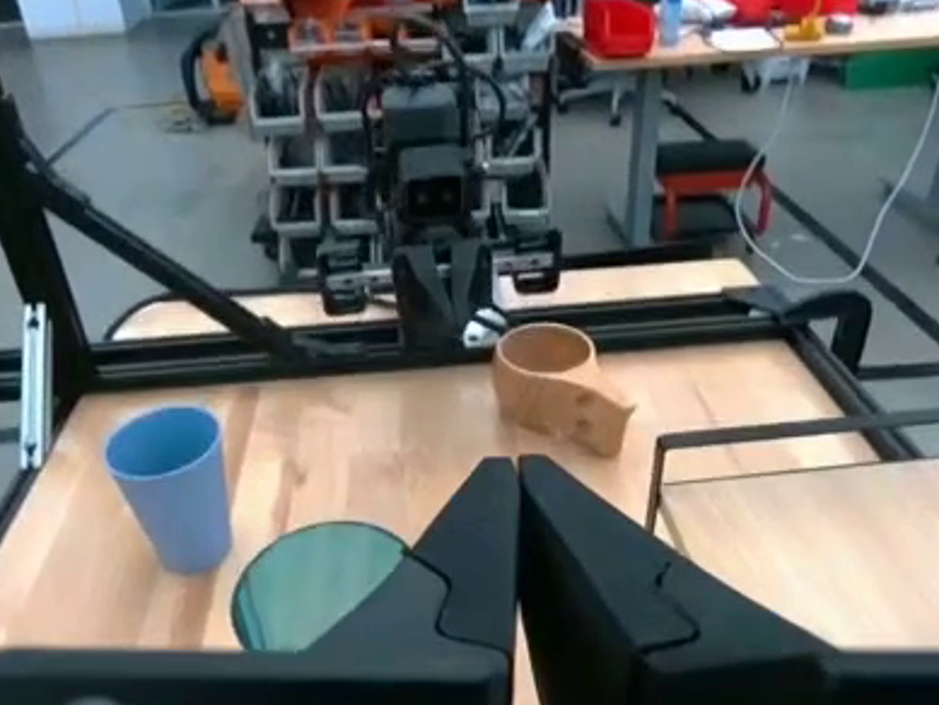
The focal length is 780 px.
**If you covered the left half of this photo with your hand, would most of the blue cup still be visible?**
No

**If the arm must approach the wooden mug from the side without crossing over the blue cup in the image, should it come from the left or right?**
Right

